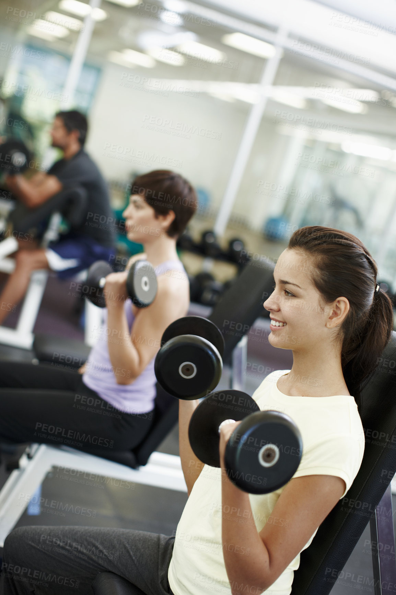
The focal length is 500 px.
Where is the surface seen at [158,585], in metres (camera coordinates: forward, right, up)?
(0.99, -0.08, -0.57)

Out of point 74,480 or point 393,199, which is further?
point 393,199

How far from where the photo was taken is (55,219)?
14.1ft

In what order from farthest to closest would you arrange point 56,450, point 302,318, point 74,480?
point 74,480 > point 56,450 > point 302,318

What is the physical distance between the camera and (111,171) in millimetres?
5500

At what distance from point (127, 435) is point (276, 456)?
3.23ft

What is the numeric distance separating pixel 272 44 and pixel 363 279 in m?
4.53

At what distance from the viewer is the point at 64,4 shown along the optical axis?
479 cm

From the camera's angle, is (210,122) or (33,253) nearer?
(33,253)

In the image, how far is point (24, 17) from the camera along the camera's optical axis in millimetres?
4918

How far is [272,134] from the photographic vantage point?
558 centimetres

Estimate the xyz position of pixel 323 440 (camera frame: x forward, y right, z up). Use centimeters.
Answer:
(82, 21, -23)

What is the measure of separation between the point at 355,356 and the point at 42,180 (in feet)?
9.16

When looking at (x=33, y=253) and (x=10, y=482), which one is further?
(x=33, y=253)

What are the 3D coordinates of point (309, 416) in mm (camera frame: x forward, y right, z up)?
(882, 195, -209)

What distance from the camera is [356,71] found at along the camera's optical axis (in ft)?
16.2

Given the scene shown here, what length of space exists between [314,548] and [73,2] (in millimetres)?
5157

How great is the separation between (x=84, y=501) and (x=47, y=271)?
63.9 inches

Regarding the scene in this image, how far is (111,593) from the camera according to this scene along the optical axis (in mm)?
952

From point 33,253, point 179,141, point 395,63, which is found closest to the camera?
point 33,253

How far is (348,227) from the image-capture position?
18.8ft

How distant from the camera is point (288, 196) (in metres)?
5.86

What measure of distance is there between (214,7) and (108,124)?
1552 millimetres
